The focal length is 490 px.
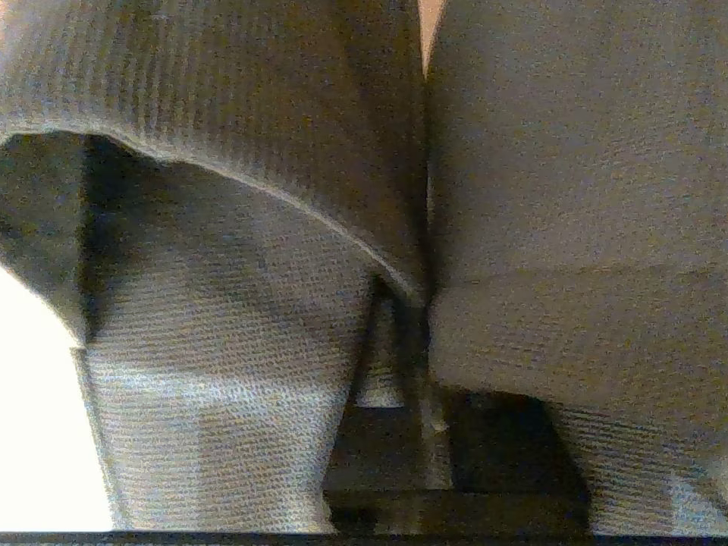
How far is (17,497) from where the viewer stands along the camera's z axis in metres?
0.299

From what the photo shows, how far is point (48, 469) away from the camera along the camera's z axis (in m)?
0.298

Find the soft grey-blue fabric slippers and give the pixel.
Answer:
[426,228]

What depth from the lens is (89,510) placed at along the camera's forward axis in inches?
11.01

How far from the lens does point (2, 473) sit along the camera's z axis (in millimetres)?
307

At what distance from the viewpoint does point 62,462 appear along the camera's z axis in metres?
0.297
